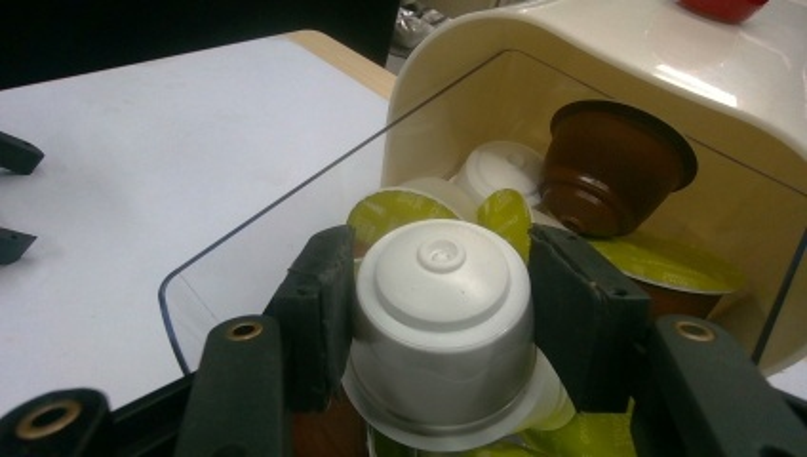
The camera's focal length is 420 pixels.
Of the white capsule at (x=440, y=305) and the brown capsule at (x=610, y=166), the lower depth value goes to the white capsule.
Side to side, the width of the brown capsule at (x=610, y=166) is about five centimetres.
